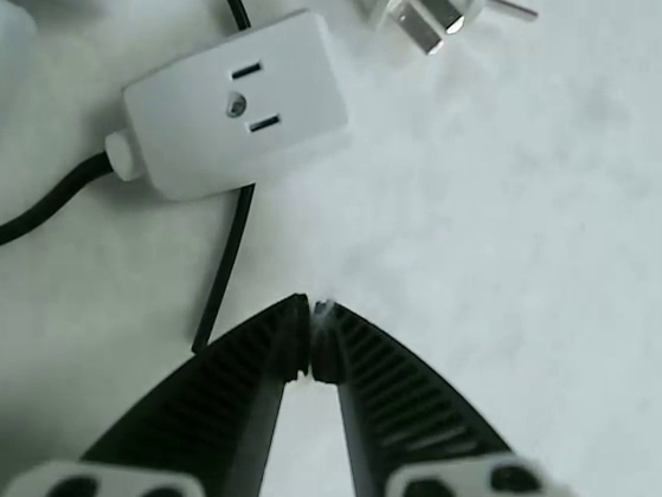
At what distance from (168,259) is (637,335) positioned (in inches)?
5.50

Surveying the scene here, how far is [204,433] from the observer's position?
0.287 feet

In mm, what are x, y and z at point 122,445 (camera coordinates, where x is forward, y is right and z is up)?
(84, -32, -30)

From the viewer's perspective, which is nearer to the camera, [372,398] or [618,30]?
[372,398]

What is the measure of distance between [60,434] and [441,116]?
0.128 meters

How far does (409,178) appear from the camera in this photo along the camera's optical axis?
0.482 feet

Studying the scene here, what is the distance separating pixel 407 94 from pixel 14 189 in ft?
0.334

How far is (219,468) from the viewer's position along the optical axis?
8.0 centimetres

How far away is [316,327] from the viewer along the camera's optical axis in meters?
0.128

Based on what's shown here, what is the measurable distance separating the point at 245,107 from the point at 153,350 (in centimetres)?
6.7

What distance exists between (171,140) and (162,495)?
7.0cm

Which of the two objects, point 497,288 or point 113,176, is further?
point 497,288

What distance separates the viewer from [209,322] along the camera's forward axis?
0.448 ft

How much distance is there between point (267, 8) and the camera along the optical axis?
0.451 ft

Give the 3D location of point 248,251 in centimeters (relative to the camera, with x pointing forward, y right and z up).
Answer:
(14.0, -2.2, -0.1)

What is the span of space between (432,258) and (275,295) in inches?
1.78

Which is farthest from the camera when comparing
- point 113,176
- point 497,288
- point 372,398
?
point 497,288

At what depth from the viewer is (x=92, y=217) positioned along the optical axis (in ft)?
0.435

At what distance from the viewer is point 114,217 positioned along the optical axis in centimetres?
13.3

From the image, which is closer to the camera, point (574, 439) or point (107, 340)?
point (107, 340)

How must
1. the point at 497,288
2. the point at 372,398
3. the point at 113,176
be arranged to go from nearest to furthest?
the point at 372,398
the point at 113,176
the point at 497,288

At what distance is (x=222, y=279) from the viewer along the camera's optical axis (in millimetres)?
136

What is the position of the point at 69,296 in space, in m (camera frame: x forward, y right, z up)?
(0.132, -0.064, -0.012)
